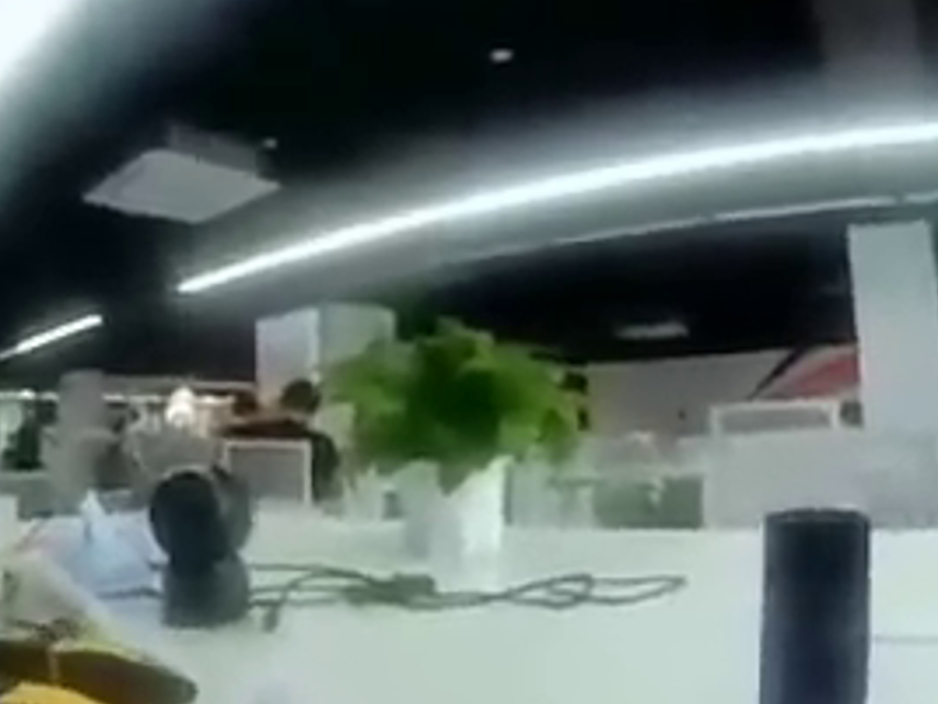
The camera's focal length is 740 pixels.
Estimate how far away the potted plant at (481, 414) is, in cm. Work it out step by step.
Physical size ~ 25.5 cm
Edges: (388, 475), (555, 366)
Apparent size = sqrt((555 - 388)**2 + (475 - 366)**2) = 199 px
Distance from the camera = focal length * physical size / apparent size = 740 * 25.5 / 199 = 94.8 cm
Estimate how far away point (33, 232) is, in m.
4.008
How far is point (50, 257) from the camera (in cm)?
441.5
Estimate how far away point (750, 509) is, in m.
1.454
